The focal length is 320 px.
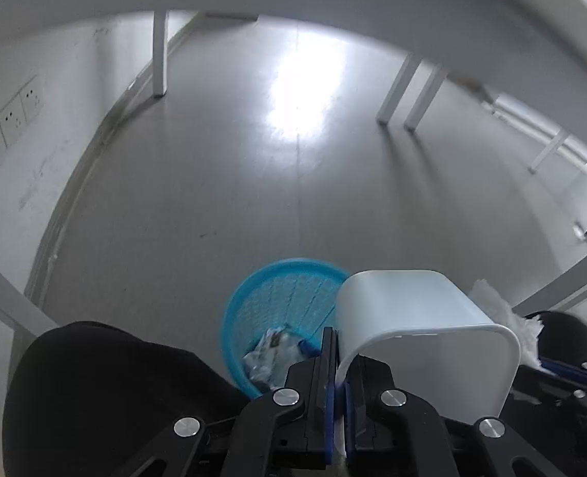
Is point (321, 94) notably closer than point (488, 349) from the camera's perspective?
No

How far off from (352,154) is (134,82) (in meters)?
0.987

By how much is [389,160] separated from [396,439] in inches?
50.09

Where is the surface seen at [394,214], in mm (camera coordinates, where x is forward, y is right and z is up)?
(1038, 344, 85)

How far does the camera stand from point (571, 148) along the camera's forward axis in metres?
2.292

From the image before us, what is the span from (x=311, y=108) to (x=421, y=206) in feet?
2.156

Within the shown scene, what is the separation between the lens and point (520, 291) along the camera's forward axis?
96.2cm

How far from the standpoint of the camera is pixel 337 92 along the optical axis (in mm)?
1489

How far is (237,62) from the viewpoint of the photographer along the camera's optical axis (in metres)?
1.494

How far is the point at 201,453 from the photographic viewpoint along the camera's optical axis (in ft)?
0.203

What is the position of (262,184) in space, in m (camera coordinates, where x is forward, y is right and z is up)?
(0.992, -0.100, 0.170)

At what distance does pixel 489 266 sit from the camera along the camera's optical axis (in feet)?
3.273

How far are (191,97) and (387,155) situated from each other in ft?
2.861

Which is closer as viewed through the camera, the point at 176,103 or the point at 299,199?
the point at 299,199

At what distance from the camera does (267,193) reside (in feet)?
3.196

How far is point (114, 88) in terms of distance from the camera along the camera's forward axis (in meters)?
0.949

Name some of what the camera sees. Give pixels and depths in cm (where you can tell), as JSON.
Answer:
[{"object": "blue mesh wastebasket", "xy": [282, 301]}, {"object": "white plastic cup", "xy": [426, 327], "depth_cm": 8.9}]

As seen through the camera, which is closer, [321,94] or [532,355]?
[532,355]
